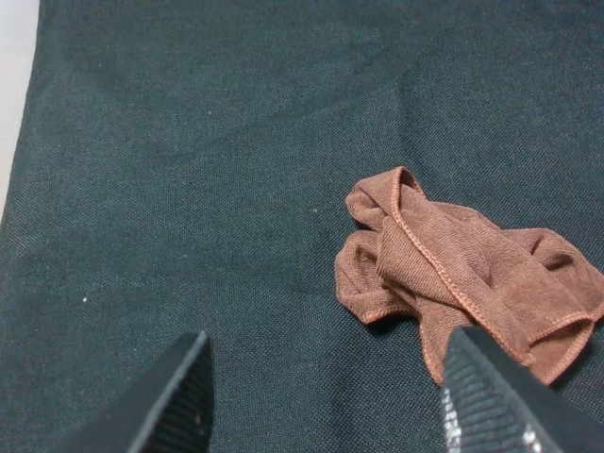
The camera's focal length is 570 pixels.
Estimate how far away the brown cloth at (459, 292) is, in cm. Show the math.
Real size: about 15.0 cm
Opposite edges: (345, 244), (583, 345)
Apparent size = sqrt((583 - 345)^2 + (345 - 244)^2) = 259 px
Distance from the camera = focal length * real size / apparent size = 570 * 15.0 / 259 = 33.0 cm
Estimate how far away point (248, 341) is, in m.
0.362
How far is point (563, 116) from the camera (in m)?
0.442
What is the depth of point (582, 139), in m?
0.431
